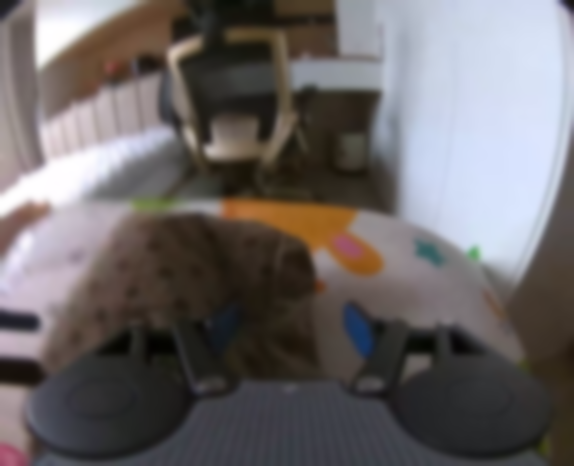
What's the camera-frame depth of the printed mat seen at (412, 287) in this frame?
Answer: 8.6 inches
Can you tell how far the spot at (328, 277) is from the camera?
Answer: 9.3 inches
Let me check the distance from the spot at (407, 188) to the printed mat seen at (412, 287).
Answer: 36.7 inches
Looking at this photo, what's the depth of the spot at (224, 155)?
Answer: 39.6 inches
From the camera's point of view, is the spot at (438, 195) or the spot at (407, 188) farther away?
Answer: The spot at (407, 188)
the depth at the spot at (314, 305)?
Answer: 8.3 inches
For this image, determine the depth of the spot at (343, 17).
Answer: 42.6 inches
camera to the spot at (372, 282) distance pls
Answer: 9.0 inches
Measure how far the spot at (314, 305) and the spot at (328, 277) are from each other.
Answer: 1.3 inches
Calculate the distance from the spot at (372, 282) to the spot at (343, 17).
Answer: 62.0 inches
